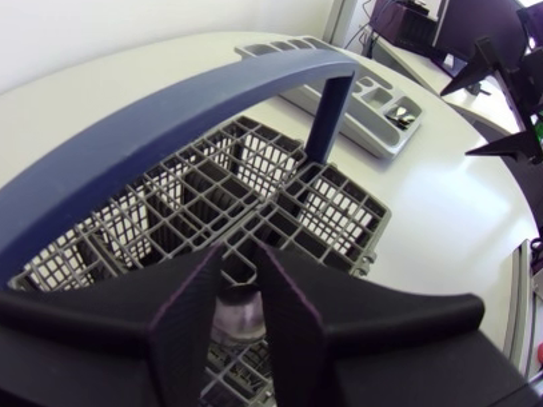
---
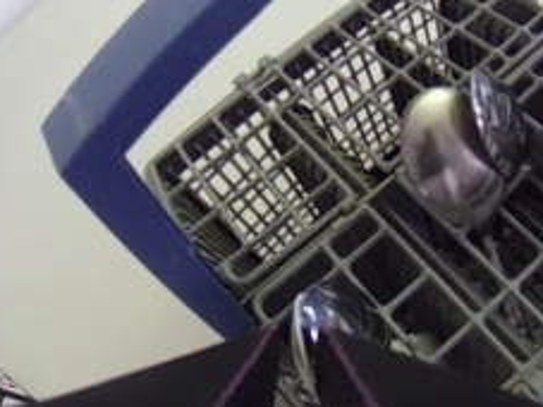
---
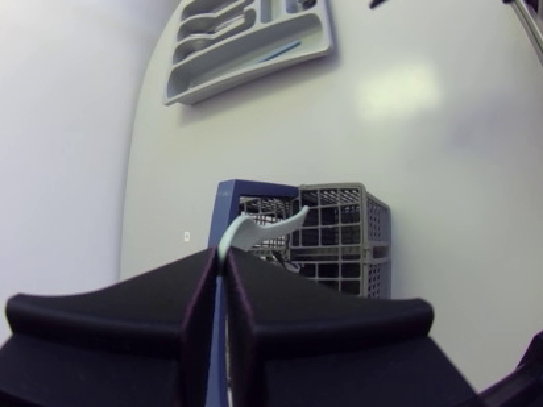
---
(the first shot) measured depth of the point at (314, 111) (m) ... 0.499
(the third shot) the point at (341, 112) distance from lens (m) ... 0.391
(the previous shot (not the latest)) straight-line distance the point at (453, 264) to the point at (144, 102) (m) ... 0.097
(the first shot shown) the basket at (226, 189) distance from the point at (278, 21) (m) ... 1.000
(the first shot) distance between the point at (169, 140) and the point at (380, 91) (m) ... 0.629
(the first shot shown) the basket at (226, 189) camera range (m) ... 0.197
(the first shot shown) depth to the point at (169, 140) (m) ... 0.068
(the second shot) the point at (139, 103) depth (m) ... 0.088
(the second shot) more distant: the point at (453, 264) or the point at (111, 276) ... point at (111, 276)
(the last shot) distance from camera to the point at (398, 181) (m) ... 0.337
